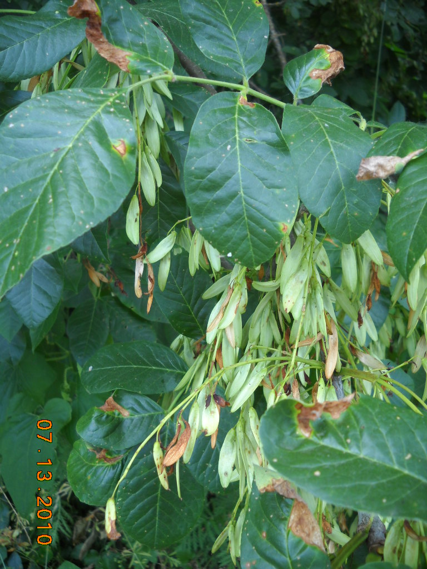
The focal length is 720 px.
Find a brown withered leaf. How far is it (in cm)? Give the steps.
Pixel: (297, 513)
Endpoints: (274, 478), (323, 550)
Apparent span = √((323 − 274)² + (550 − 478)²) = 87 px
Physical span ≈ 3.8 cm
Distance = focal length × physical span ÷ apparent span = 720 × 3.8 ÷ 87 = 31.4 cm
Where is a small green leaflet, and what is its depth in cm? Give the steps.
Pixel: (240, 179)
Endpoints: (224, 92), (254, 264)
Apparent span = √((254 − 224)² + (264 − 92)²) = 175 px
Physical span ≈ 7.8 cm
Distance = focal length × physical span ÷ apparent span = 720 × 7.8 ÷ 175 = 32.1 cm
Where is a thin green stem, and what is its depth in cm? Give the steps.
Pixel: (303, 312)
Endpoints: (284, 383), (317, 217)
Apparent span = √((317 − 284)² + (383 − 217)²) = 169 px
Physical span ≈ 7.9 cm
Distance = focal length × physical span ÷ apparent span = 720 × 7.9 ÷ 169 = 33.7 cm
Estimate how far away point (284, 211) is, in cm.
31.6
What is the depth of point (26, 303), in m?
0.49
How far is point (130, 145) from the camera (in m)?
0.31
